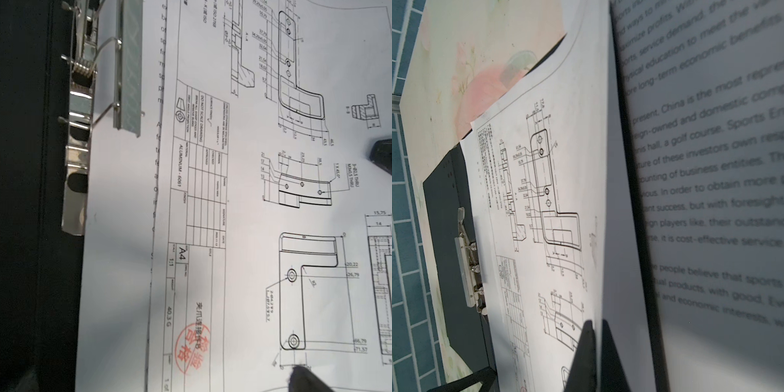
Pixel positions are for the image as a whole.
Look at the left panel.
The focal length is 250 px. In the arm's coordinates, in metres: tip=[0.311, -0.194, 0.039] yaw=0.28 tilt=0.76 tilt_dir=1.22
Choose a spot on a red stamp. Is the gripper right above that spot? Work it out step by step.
Red stamp: pixel (190, 349)
Where the gripper would land: (133, 356)
Offset right in the image ≈ 0.031 m
Offset up in the image ≈ -0.002 m
Image right, in the arm's axes = (cos(yaw), sin(yaw)) = (cos(0.28), sin(0.28)) = (0.961, 0.276)
Image up, in the arm's axes = (-sin(yaw), cos(yaw)) = (-0.276, 0.961)
Move = offset right * image right + offset up * image up = 0.031 * (0.961, 0.276) + (-0.002) * (-0.276, 0.961) = (0.030, 0.007) m
Target = tip + move = (0.311, -0.194) + (0.030, 0.007) = (0.341, -0.187) m
Distance to move = sqrt(0.030^2 + 0.007^2) = 0.031 m
Lined up (within 0.02 m)? 0.031 >= 0.02, so no
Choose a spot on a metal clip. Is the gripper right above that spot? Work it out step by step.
Metal clip: pixel (82, 100)
Where the gripper would land: (133, 356)
Offset right in the image ≈ -0.026 m
Offset up in the image ≈ 0.105 m
Image right, in the arm's axes = (cos(yaw), sin(yaw)) = (cos(0.28), sin(0.28)) = (0.961, 0.276)
Image up, in the arm's axes = (-sin(yaw), cos(yaw)) = (-0.276, 0.961)
Move = offset right * image right + offset up * image up = -0.026 * (0.961, 0.276) + 0.105 * (-0.276, 0.961) = (-0.054, 0.094) m
Target = tip + move = (0.311, -0.194) + (-0.054, 0.094) = (0.257, -0.100) m
Distance to move = sqrt((-0.054)^2 + 0.094^2) = 0.108 m
Lined up (within 0.02 m)? 0.108 >= 0.02, so no
